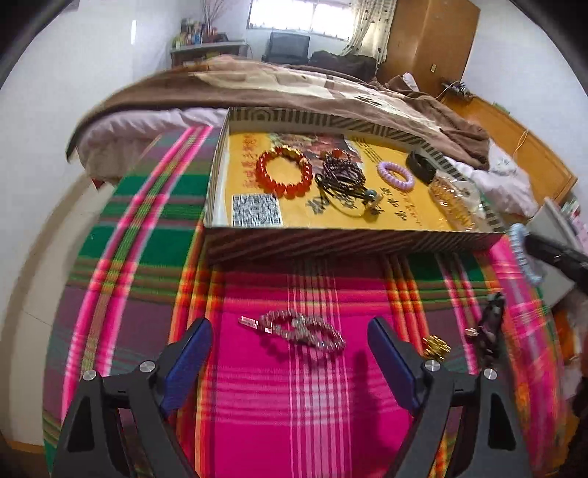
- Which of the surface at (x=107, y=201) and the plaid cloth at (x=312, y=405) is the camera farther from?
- The surface at (x=107, y=201).
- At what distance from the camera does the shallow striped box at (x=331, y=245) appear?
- 14.5 centimeters.
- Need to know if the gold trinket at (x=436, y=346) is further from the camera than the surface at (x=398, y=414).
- Yes.
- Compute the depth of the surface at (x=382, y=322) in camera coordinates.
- 10.3 centimeters.
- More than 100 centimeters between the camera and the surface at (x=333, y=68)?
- Yes.
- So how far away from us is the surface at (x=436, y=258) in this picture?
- 18.1 centimeters.
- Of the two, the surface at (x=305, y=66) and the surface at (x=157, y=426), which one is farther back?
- The surface at (x=305, y=66).
